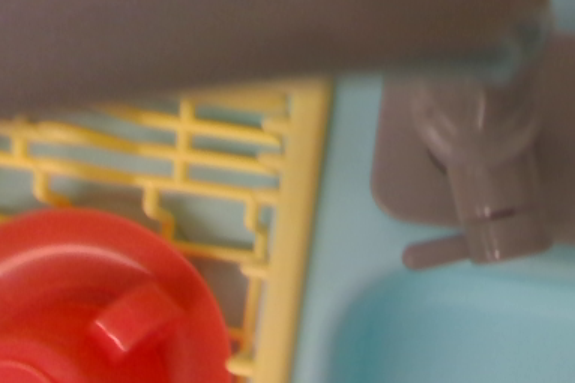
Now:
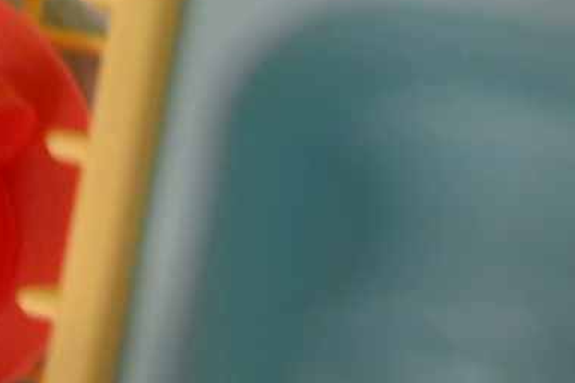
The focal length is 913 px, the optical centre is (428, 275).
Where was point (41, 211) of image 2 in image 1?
[185, 376]
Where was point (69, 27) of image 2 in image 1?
[195, 242]
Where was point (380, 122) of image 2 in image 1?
[414, 300]
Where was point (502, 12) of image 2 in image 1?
[503, 272]
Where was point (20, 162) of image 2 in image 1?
[170, 344]
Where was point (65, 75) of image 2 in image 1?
[200, 285]
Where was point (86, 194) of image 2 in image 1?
out of view
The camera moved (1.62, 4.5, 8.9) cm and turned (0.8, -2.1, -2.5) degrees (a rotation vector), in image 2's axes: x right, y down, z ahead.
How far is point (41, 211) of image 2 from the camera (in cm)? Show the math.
Same point in image 1: (185, 376)
Lens distortion: small
With the camera's turn undone = (185, 376) rotated by (-0.8, 2.1, 2.5) degrees = (216, 378)
Parallax in x = 216 − 41 = 175 px
Pixels from centre = 216 − 428 = -212 px
Depth = (focal length × move right − pixels from centre × move ahead) / parallax = (913 × 1.62 − (-212) × 8.9) / 175 = (1479.06 − (-1886.8)) / 175 = 3365.86 / 175 = 19.2 cm
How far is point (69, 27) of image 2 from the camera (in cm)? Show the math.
Same point in image 1: (195, 242)
Lens distortion: small
With the camera's turn undone = (195, 242) rotated by (-0.8, 2.1, 2.5) degrees = (232, 246)
Parallax in y = 246 − 27 = 219 px
Pixels from centre = 246 − 275 = -29 px
Depth = (focal length × move down − pixels from centre × move ahead) / parallax = (913 × 4.5 − (-29) × 8.9) / 219 = (4108.5 − (-258.1)) / 219 = 4366.6 / 219 = 19.9 cm
